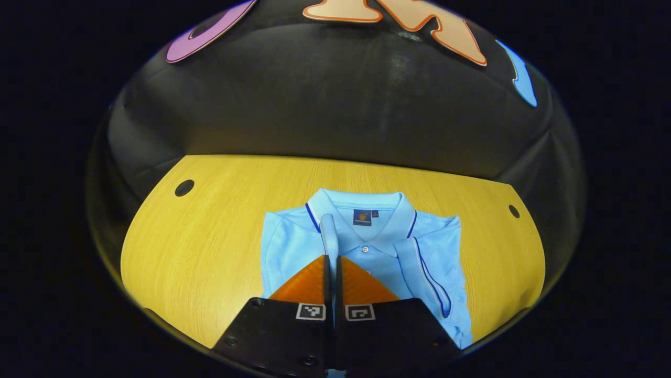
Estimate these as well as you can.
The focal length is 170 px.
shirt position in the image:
<293, 252>
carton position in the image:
No carton visible.
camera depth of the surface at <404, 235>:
8.1 inches.
